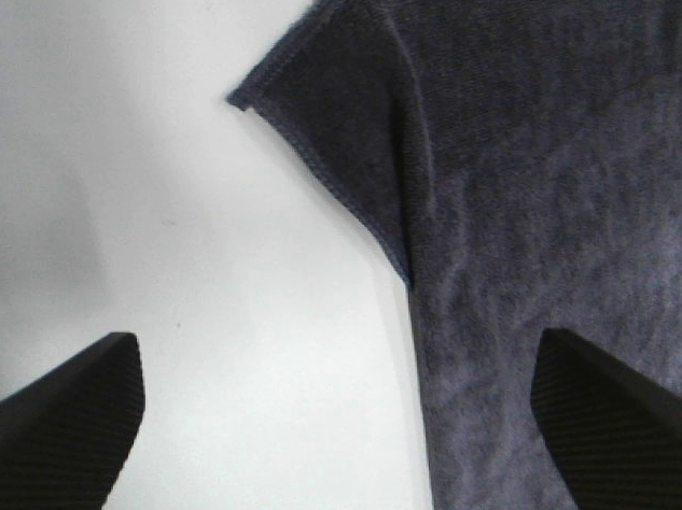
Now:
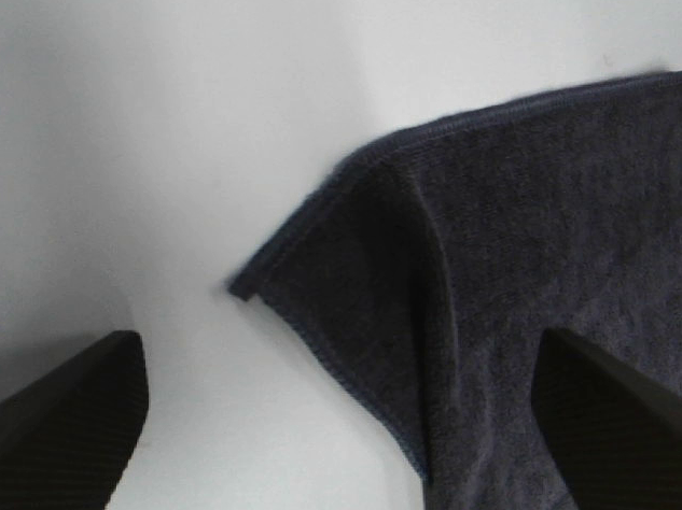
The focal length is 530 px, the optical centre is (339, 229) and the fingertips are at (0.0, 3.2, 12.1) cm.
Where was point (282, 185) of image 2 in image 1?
[268, 13]
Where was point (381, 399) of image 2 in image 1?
[367, 210]
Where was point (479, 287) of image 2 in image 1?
[454, 123]
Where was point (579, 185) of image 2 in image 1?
[550, 35]
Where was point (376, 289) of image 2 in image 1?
[358, 116]
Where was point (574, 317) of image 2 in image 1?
[546, 160]
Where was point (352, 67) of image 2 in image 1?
out of view
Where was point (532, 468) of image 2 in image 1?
[505, 288]
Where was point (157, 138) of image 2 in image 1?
out of view
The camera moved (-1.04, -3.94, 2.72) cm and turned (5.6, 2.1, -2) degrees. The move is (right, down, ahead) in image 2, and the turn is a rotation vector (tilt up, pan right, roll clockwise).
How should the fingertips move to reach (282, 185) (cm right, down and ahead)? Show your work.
Same point in image 1: (268, 13)
Lens distortion: small
Corrected for the turn = (268, 13) rotated by (-5.6, -2.1, 2) degrees = (257, 68)
Shift in y = 68 − 185 = -117 px
Pixels from centre = 68 − 229 = -161 px
Depth = (focal length × move down − pixels from centre × move ahead) / shift = (530 × (-3.94) − (-161) × 2.72) / (-117) = (-2088.2 − (-437.92)) / (-117) = -1650.28 / (-117) = 14.1 cm
Right of the camera = (x − centre x) × depth / focal length = (282 − 339) × 14.1 / 530 = -1.5 cm
Down from the camera = (y − centre y) × depth / focal length = (185 − 229) × 14.1 / 530 = -1.2 cm
From the fingertips = (right, down, depth) − fingertips = (-1.5, -1.2, 14.1) − (0.0, 3.2, 12.1) = (-1.5, -4.4, 2.0) cm
Is that point where the fingertips would close? no
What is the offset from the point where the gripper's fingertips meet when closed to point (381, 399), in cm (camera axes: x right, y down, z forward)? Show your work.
Same point in image 1: (367, 210)
Lens distortion: small
Corrected for the turn = (367, 210) rotated by (-5.6, -2.1, 2) degrees = (347, 262)
Shift in y = 262 − 399 = -137 px
Pixels from centre = 262 − 229 = 33 px
Depth = (focal length × move down − pixels from centre × move ahead) / shift = (530 × (-3.94) − 33 × 2.72) / (-137) = (-2088.2 − 89.76) / (-137) = -2177.96 / (-137) = 15.9 cm
Right of the camera = (x − centre x) × depth / focal length = (381 − 339) × 15.9 / 530 = 1.3 cm
Down from the camera = (y − centre y) × depth / focal length = (399 − 229) × 15.9 / 530 = 5.1 cm
From the fingertips = (right, down, depth) − fingertips = (1.3, 5.1, 15.9) − (0.0, 3.2, 12.1) = (1.3, 1.9, 3.8) cm
Is that point where the fingertips would close? no
